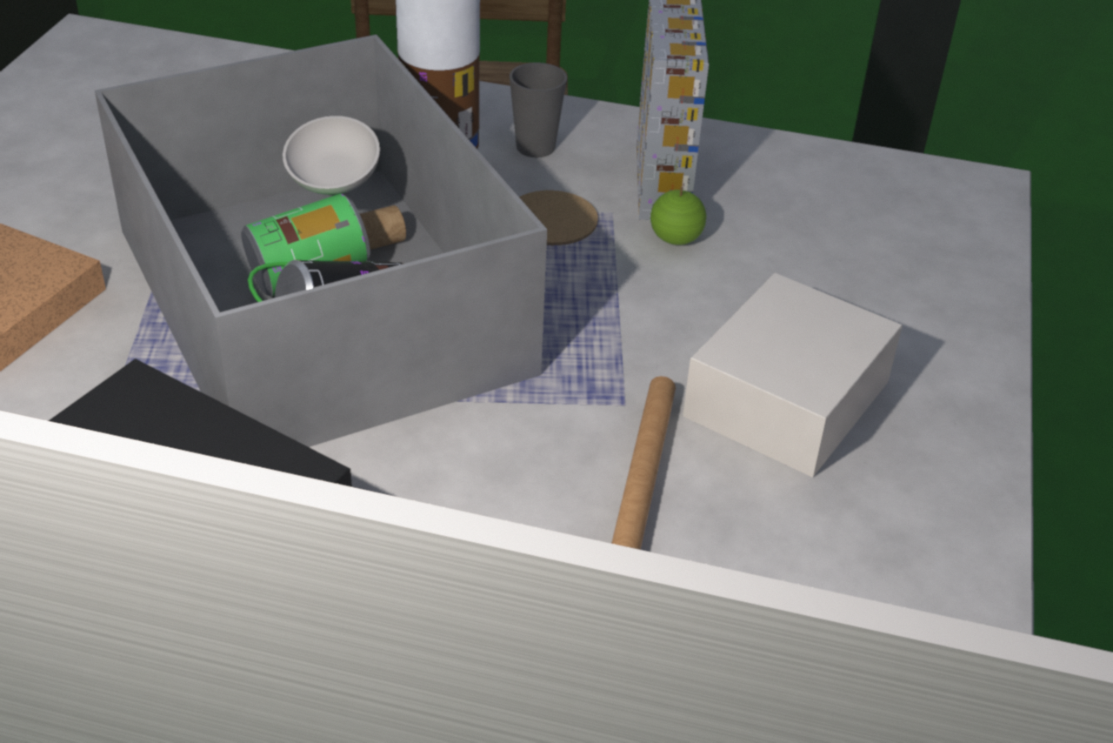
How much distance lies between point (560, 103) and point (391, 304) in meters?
0.497

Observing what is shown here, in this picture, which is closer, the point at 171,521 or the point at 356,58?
the point at 171,521

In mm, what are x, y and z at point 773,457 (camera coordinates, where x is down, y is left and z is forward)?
(78, -197, 1268)

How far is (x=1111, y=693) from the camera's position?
0.704 meters

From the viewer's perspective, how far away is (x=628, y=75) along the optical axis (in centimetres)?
375.5

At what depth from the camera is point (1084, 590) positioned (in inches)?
95.43

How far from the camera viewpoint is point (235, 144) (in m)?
1.493

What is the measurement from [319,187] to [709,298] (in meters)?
0.414

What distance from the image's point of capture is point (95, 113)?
1.680 meters

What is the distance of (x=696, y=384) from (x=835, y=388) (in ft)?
0.412

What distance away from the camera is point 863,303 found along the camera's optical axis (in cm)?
145.4

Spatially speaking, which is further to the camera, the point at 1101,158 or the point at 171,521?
the point at 1101,158

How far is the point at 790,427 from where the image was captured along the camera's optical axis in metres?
1.236

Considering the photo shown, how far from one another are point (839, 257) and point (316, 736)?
841 millimetres

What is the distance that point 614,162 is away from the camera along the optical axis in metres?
1.643

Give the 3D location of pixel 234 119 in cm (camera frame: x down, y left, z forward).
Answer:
(-26.6, 34.0, 147.5)
